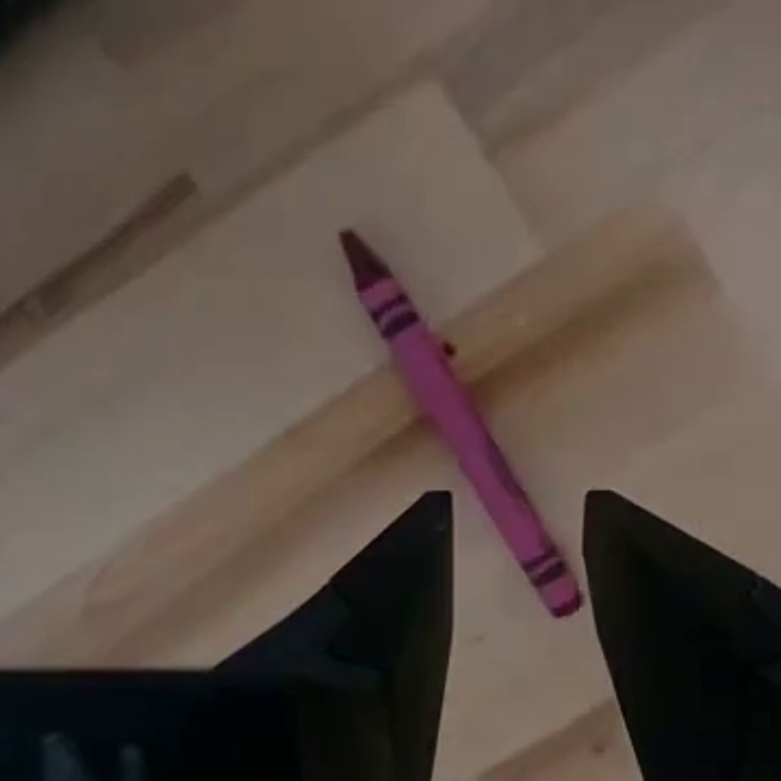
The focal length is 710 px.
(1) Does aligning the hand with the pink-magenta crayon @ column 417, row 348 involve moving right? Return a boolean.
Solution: False
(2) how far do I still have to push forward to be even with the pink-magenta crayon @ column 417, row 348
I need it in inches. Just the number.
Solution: 1.5
